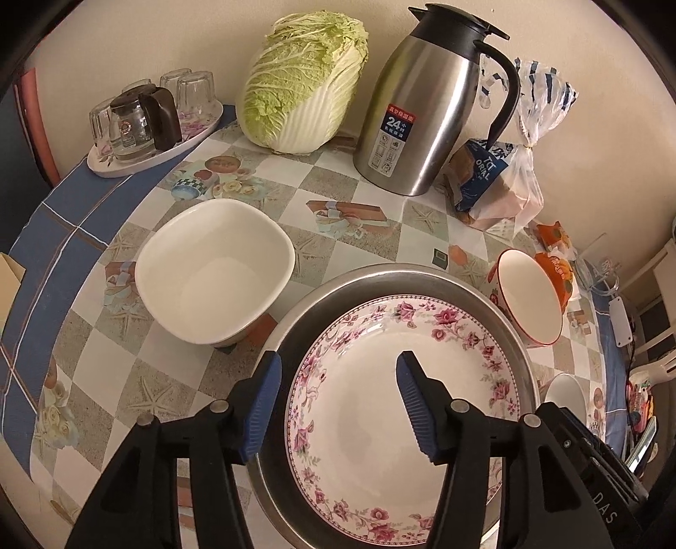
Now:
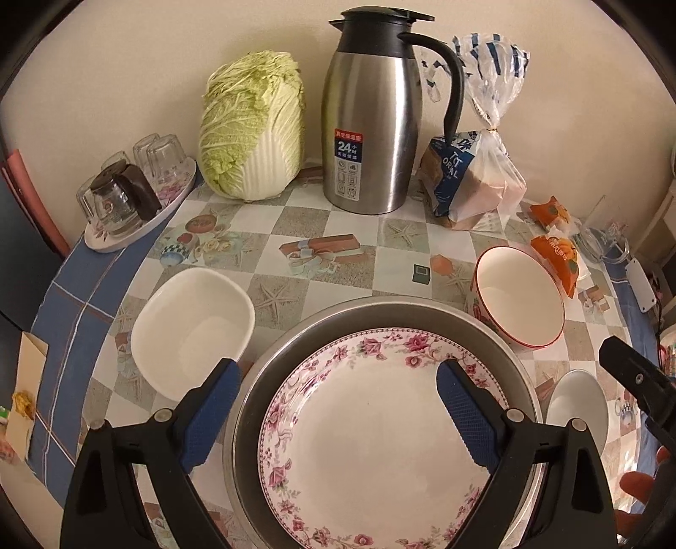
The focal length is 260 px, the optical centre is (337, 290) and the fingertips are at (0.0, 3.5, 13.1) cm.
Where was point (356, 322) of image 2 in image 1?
[396, 285]
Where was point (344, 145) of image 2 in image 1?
[394, 121]
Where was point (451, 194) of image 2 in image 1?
[479, 193]
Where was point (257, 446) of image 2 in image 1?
[287, 402]
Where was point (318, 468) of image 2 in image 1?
[339, 434]
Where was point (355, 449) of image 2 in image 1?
[377, 418]
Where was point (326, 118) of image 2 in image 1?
[380, 93]
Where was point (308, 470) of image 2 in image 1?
[330, 435]
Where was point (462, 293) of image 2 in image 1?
[474, 285]
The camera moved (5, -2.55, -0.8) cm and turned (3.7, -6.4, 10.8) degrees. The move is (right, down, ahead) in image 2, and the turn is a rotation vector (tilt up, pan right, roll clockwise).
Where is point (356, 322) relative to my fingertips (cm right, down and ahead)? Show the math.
Same point in image 1: (396, 285)
Lens distortion: small
With the camera's turn undone = (396, 285) rotated by (-3.7, 6.4, -10.8) degrees = (427, 288)
Disparity in x = 427 - 356 = 71 px
Pixels from centre = 427 - 337 = 90 px
Depth = (focal length * move right - pixels from centre * move ahead) / disparity = (260 * 5 - 90 * (-0.8)) / 71 = (1300 - (-72)) / 71 = 1372 / 71 = 19.3 cm
Right of the camera = (x - centre x) * depth / focal length = (356 - 337) * 19.3 / 260 = 1.4 cm
Down from the camera = (y - centre y) * depth / focal length = (322 - 290) * 19.3 / 260 = 2.4 cm
Offset = (right, down, depth) - fingertips = (1.4, 2.4, 19.3) - (0.0, 3.5, 13.1) = (1.4, -1.1, 6.2) cm
Would the fingertips close on that exact spot? no
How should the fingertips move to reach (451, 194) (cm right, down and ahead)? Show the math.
Same point in image 1: (479, 193)
Lens distortion: too large to triangulate
Depth ~ 27.6 cm
Right of the camera ~ 13.8 cm
Down from the camera ~ -11.6 cm
Offset = (right, down, depth) - fingertips = (13.8, -11.6, 27.6) - (0.0, 3.5, 13.1) = (13.8, -15.1, 14.5) cm
Would the fingertips close on that exact spot? no
